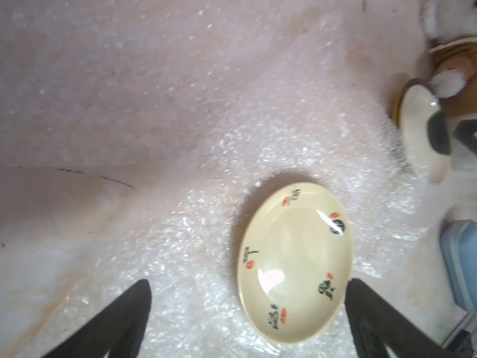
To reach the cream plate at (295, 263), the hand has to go right.
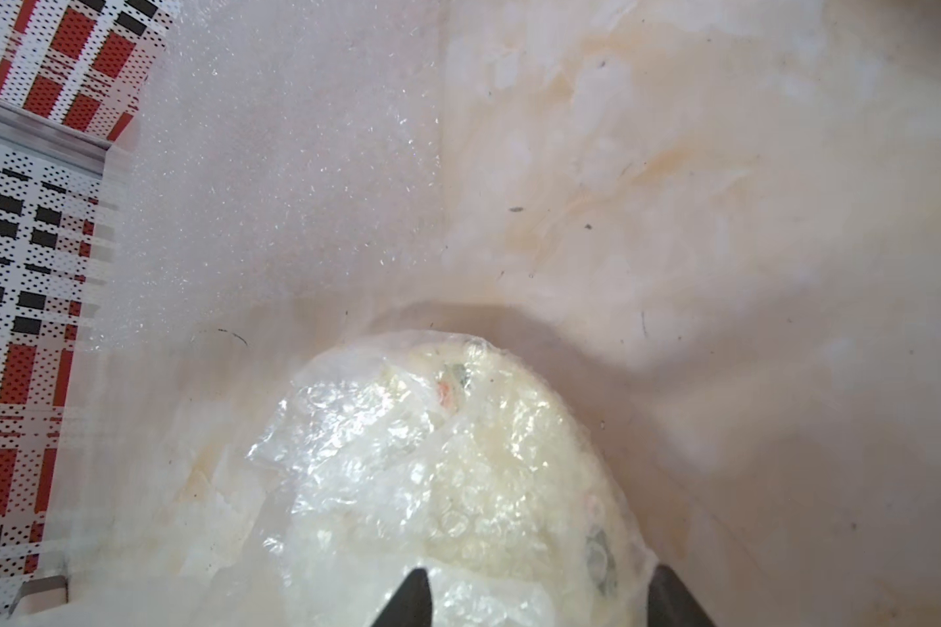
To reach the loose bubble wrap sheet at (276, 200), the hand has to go left.
